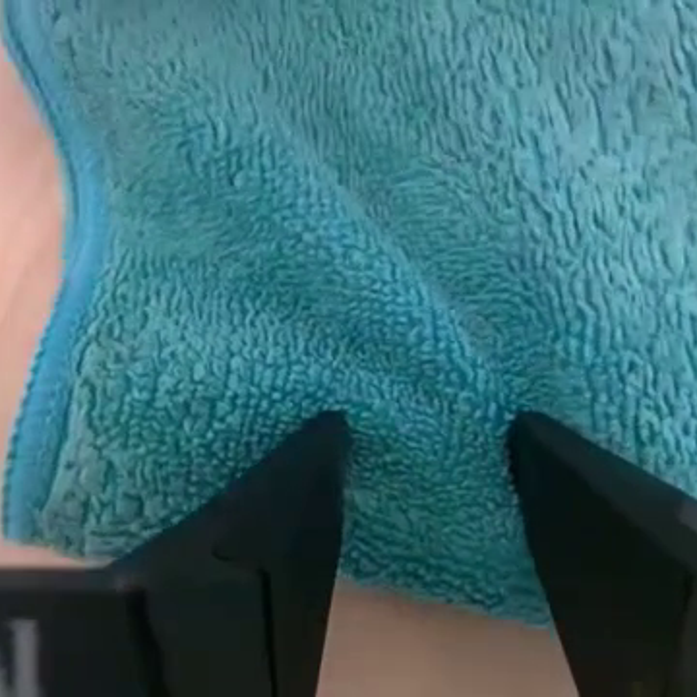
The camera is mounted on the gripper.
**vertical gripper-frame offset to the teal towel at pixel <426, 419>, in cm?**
Up by 0.6 cm

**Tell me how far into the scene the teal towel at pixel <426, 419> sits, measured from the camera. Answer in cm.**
11.0 cm

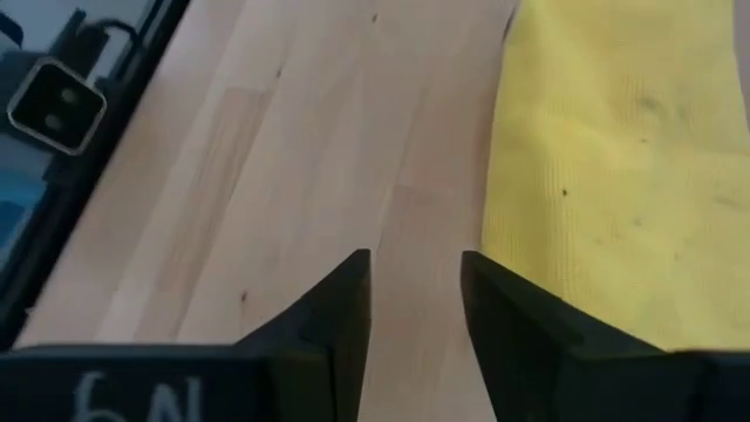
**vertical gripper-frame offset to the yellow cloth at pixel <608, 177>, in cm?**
Up by 1.0 cm

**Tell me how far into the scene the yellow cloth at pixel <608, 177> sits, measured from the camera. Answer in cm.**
17.2 cm

